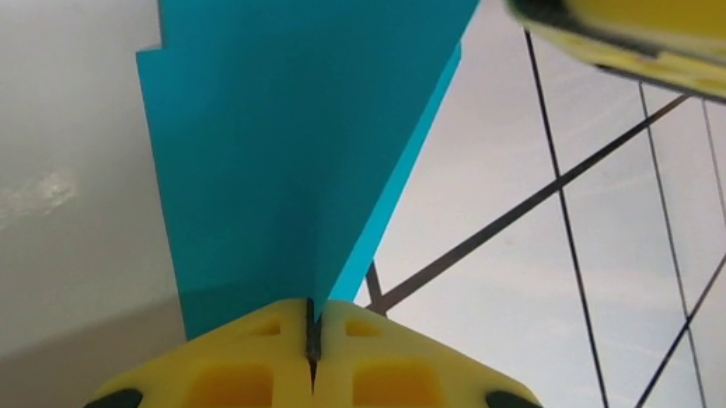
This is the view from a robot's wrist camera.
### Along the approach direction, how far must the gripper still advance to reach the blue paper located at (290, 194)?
14 millimeters.

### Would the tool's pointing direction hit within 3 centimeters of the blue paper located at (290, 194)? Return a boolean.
true

